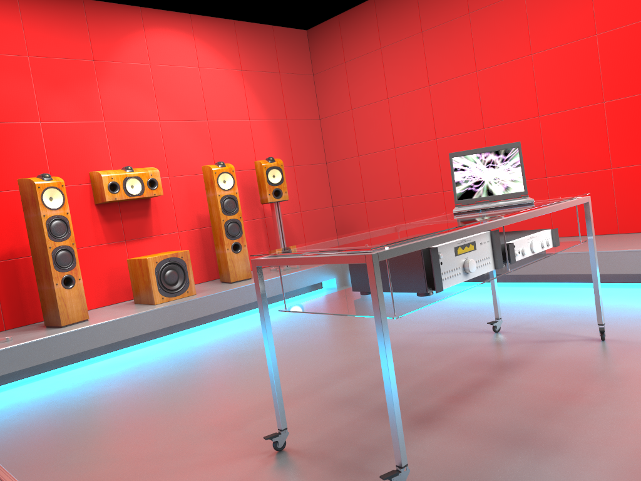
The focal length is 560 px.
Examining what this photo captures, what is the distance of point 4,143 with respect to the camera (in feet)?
13.4

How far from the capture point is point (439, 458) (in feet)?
5.62

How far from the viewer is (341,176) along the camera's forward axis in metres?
6.20

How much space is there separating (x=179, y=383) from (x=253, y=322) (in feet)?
4.41

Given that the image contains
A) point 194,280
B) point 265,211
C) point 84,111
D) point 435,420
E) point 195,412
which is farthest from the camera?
point 265,211

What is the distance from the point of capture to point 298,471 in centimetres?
176

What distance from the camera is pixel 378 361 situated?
2.78 metres

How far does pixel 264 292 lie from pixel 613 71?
3503mm

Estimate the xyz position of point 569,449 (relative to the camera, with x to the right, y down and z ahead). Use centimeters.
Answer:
(74, 62, 164)

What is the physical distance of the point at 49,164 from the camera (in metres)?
4.28

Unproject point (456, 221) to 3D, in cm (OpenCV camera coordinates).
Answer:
(49, -7, 202)

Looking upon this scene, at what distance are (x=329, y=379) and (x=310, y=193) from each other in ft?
12.2

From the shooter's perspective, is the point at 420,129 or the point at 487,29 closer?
the point at 487,29

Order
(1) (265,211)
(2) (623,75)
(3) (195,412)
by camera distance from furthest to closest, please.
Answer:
1. (1) (265,211)
2. (2) (623,75)
3. (3) (195,412)

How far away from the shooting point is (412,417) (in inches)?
80.5

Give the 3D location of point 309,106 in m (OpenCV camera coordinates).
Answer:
(-0.12, -1.49, 6.20)

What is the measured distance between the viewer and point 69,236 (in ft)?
12.6

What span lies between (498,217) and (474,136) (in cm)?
319

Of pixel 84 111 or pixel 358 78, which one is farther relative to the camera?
pixel 358 78

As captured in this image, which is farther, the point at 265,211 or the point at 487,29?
the point at 265,211

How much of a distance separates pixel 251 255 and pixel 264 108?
414 cm

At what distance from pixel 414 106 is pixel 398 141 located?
0.39 meters

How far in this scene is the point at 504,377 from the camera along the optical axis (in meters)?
2.30
